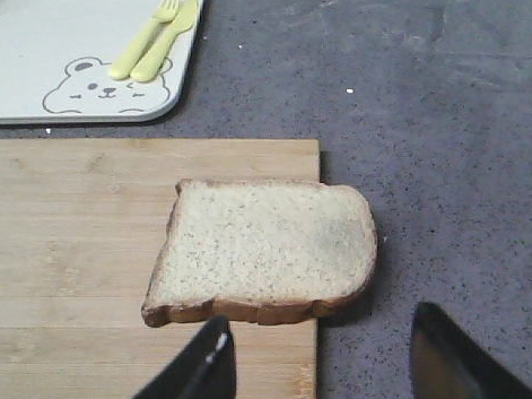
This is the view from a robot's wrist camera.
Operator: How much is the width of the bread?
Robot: 13.6 centimeters
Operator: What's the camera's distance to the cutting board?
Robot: 39.5 centimeters
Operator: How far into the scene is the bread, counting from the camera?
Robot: 35.2 centimeters
